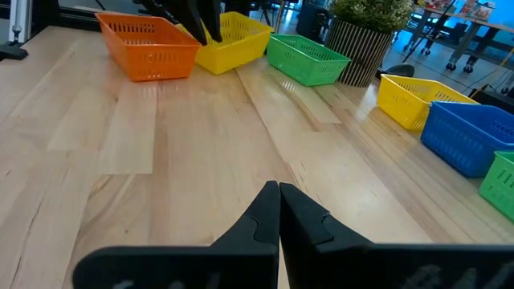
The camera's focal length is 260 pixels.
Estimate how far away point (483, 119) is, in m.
0.437
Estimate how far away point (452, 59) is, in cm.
318.7
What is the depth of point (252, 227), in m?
0.067
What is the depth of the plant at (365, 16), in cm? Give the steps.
Real size ≈ 13.2 cm
Edges: (336, 16), (409, 16)
Apparent size = 409 - 336 = 73 px
Distance from the camera = focal length * real size / apparent size = 260 * 13.2 / 73 = 47.0 cm
